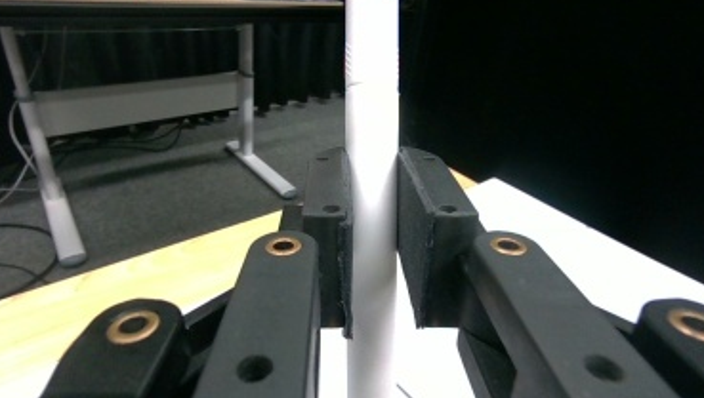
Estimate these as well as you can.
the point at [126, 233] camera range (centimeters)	139
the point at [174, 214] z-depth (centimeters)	152
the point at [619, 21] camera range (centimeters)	69
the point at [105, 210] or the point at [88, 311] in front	point at [88, 311]
